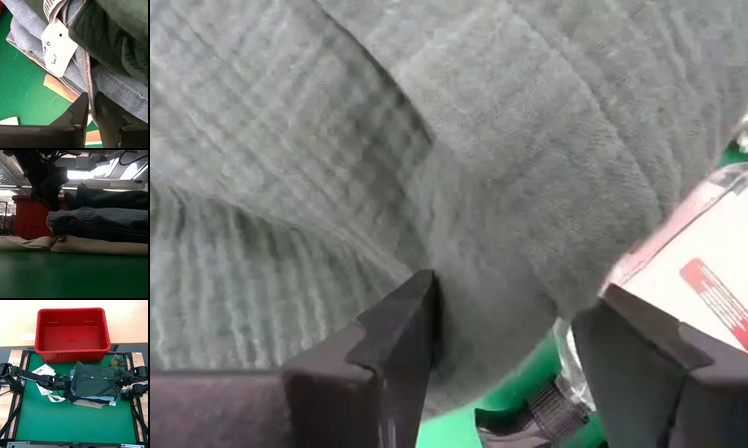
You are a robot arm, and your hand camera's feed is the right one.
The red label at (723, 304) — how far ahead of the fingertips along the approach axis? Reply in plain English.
The gripper's remaining advance to be level with the red label at (723, 304) is 8.3 centimeters.
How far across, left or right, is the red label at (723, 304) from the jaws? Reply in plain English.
To be in line with the red label at (723, 304), the fingertips should slide 12.2 centimeters right.
